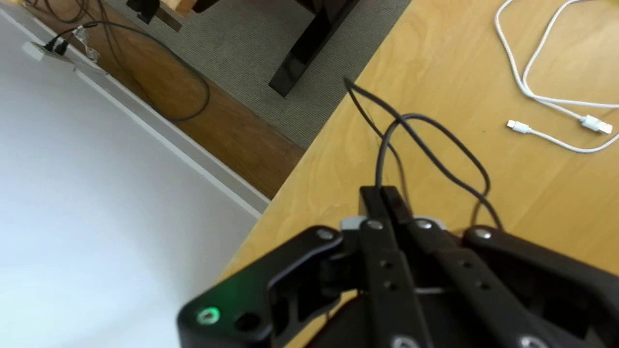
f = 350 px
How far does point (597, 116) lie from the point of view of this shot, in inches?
16 in.
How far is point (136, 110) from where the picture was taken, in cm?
120 cm.
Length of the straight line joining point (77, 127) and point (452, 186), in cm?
87 cm.
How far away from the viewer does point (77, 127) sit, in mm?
866 mm.
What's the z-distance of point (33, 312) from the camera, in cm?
44 cm.
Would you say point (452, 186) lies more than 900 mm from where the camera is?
No.
